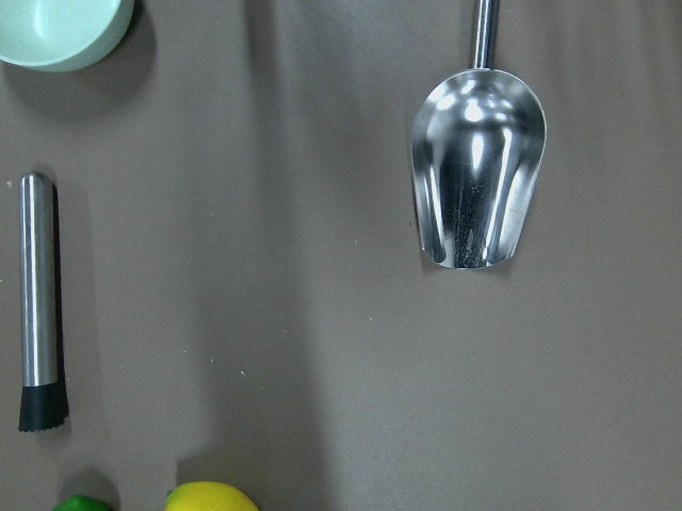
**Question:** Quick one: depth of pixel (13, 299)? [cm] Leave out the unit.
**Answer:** 41.3

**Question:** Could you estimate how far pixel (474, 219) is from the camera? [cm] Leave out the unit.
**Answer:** 37.0

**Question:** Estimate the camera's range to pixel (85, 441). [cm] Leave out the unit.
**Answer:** 40.6

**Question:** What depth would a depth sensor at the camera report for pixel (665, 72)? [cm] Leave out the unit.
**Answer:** 38.5

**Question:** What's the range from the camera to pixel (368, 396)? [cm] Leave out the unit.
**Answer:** 39.3

